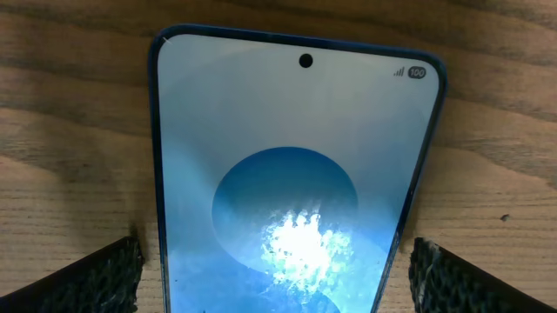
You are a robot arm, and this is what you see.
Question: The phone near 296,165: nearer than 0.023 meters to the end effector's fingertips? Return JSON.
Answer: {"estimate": false}

